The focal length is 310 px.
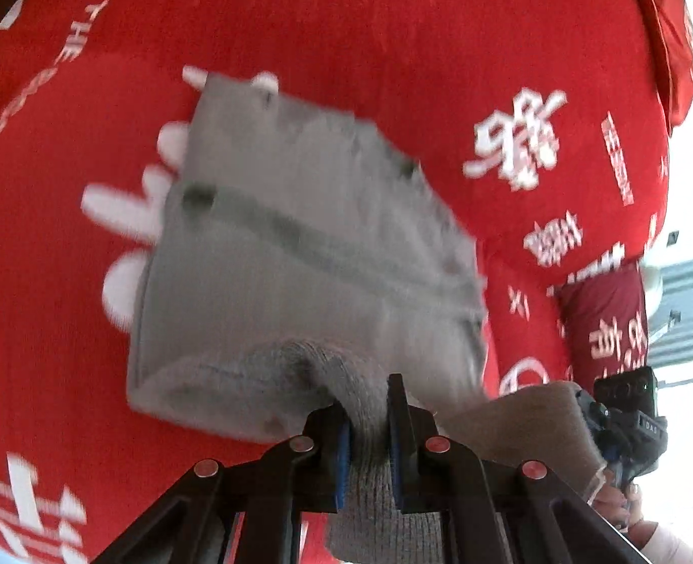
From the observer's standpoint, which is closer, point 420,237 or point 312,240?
point 312,240

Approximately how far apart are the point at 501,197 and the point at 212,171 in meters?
0.472

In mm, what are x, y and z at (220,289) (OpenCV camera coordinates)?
(-94, 5, 219)

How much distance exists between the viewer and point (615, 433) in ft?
0.534

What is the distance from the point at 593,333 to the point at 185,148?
3.502 ft

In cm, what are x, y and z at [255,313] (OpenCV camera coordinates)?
(-7.0, 2.3, 23.1)

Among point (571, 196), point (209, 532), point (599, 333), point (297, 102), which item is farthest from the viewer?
point (599, 333)

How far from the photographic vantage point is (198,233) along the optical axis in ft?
0.723

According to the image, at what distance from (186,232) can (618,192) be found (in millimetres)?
864

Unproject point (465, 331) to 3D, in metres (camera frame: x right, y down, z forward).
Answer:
(0.156, 0.064, 0.384)

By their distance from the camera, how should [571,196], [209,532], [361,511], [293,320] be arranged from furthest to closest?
1. [571,196]
2. [293,320]
3. [361,511]
4. [209,532]

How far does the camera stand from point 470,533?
0.044m

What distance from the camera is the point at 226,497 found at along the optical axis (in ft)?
0.203

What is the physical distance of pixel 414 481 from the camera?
0.217ft

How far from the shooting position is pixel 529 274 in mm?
730

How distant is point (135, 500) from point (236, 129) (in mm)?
326

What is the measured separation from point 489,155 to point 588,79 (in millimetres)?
245

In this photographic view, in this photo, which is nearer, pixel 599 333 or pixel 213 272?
pixel 213 272

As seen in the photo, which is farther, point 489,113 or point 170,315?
point 489,113

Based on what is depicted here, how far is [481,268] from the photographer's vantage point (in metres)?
0.573

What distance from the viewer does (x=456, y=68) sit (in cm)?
29.7

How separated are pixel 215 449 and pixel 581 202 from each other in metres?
0.758

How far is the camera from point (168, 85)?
0.241 meters
